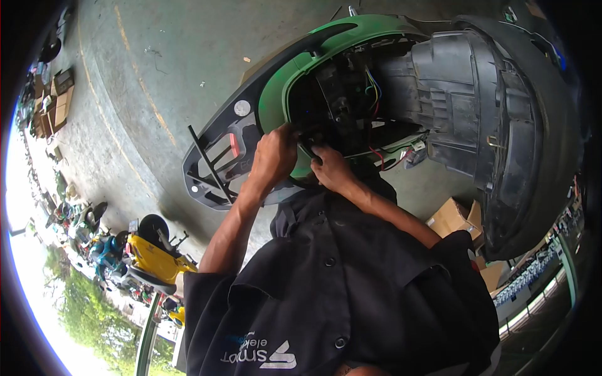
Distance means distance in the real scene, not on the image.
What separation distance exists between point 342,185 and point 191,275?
33.5 cm

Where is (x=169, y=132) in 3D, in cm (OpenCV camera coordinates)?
(-112.3, -45.9, 130.8)

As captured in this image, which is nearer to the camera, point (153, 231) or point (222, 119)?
point (222, 119)

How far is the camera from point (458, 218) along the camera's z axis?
1330 millimetres

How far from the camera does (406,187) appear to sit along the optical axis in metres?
1.583

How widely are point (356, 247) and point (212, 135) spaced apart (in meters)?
0.332

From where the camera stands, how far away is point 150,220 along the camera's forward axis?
1.798m

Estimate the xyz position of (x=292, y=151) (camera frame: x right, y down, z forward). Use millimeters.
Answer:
(-17, -58, 325)

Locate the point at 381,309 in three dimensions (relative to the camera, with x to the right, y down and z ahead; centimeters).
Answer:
(8.3, 12.9, 15.9)

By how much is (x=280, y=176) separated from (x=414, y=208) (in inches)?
70.64

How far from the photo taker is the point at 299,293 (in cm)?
20.0

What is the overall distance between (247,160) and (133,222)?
2.094 meters

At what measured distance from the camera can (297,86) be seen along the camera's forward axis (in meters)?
0.410

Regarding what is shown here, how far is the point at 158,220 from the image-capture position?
74.21 inches

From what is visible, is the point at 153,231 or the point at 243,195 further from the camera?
the point at 153,231

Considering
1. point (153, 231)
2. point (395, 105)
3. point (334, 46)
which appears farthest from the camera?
point (153, 231)

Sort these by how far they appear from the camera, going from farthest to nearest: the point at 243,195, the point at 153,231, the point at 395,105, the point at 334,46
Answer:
the point at 153,231, the point at 395,105, the point at 334,46, the point at 243,195

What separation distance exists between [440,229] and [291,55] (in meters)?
2.145

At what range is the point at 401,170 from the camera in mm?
1495

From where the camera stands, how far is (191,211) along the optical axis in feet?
6.217

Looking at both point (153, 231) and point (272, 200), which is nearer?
point (272, 200)

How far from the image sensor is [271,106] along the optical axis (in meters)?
0.405

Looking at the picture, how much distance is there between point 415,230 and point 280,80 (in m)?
0.413
